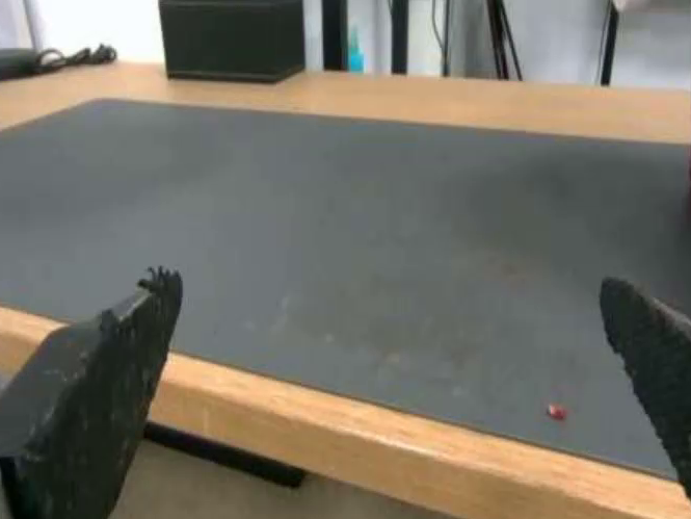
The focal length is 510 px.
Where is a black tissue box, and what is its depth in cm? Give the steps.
Position in the image: (221, 37)
Endpoints: (163, 39), (302, 36)
Size in the image = √((302 − 163)² + (39 − 36)²) = 139 px
Real size ≈ 22.6 cm
Depth = focal length × real size / size in the image = 510 × 22.6 / 139 = 82.9 cm
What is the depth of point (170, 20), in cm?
81.2
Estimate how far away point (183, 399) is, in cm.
26.8
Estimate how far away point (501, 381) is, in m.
0.256
